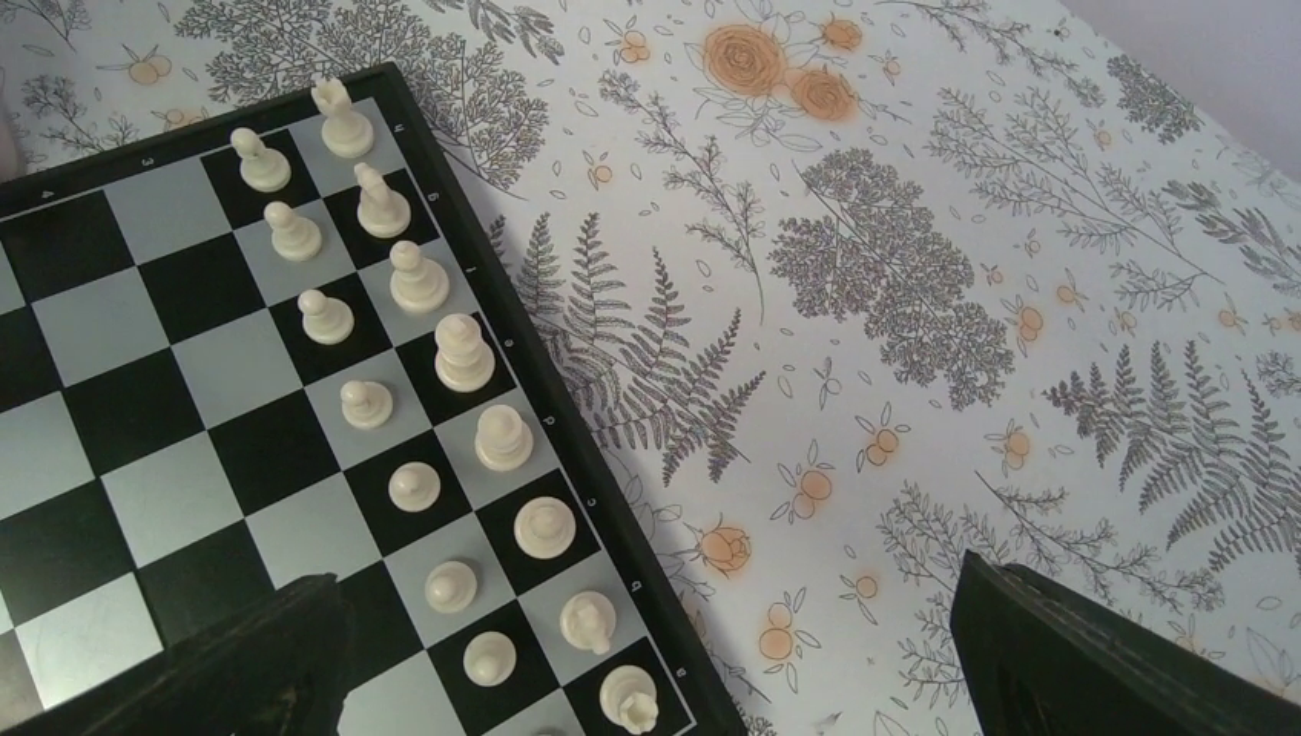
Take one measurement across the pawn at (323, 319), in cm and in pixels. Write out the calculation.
Real span ≈ 1.9 cm
Endpoints: (299, 309), (350, 330)
Apparent span = √((350 − 299)² + (330 − 309)²) = 55 px
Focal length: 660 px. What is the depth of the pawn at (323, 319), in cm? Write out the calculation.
Distance from the camera = focal length × real span ÷ apparent span = 660 × 1.9 ÷ 55 = 22.8 cm
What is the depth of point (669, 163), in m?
0.285
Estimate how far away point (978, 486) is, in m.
0.271
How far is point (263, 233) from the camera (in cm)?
23.0
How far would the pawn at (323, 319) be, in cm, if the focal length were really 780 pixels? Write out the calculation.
Distance from the camera = focal length × real span ÷ apparent span = 780 × 1.9 ÷ 55 = 26.9 cm
